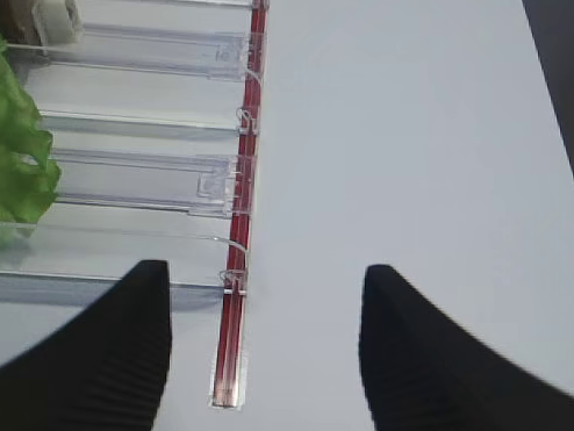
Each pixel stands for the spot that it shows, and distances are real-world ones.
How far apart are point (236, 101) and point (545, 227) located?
201mm

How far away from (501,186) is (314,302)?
139mm

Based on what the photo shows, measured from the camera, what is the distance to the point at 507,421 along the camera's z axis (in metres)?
0.066

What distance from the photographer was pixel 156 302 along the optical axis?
10.6 cm

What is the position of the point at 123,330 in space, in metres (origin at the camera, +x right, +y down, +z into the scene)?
(-0.025, 0.018, 0.088)

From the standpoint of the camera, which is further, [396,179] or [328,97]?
[328,97]

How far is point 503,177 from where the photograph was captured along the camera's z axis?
0.350 m

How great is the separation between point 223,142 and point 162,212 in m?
0.060

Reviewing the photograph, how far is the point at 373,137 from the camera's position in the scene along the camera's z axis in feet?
1.172

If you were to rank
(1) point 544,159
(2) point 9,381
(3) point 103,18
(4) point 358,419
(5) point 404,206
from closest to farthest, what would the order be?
(2) point 9,381 → (4) point 358,419 → (5) point 404,206 → (1) point 544,159 → (3) point 103,18

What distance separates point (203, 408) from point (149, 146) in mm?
155

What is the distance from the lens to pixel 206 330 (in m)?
0.288

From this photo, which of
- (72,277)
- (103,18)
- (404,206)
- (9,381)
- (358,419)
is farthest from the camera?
(103,18)

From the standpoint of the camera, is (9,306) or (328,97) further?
(328,97)

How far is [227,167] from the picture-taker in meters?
0.337

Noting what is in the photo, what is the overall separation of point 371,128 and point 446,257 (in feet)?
0.313

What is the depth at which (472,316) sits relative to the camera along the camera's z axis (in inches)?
11.94

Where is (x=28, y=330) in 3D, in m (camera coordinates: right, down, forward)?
(-0.126, 0.056, 0.280)

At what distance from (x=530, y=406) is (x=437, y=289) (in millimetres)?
244

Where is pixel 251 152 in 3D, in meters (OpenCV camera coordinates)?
(-0.022, -0.038, 0.344)

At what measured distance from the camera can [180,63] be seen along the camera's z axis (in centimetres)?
37.5

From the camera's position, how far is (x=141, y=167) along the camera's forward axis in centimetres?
33.2

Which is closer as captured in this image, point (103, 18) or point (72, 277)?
point (72, 277)
